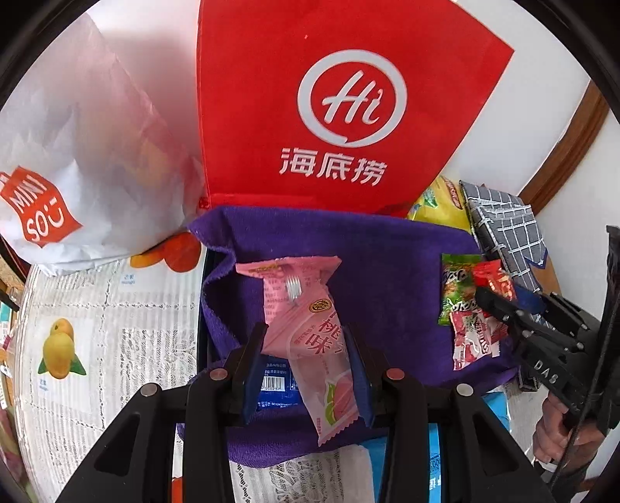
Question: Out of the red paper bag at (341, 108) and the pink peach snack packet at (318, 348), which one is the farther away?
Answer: The red paper bag

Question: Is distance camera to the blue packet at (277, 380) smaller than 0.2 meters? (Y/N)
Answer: Y

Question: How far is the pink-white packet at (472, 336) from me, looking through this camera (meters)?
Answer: 0.206 meters

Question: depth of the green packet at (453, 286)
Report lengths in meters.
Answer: 0.226 meters

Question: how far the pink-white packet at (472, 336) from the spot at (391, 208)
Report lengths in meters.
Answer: 0.169 meters

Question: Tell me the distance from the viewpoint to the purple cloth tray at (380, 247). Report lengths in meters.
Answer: 0.262 meters

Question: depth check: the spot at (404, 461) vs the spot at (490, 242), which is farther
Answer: The spot at (490, 242)

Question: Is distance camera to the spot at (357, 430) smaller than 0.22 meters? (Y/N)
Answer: Y

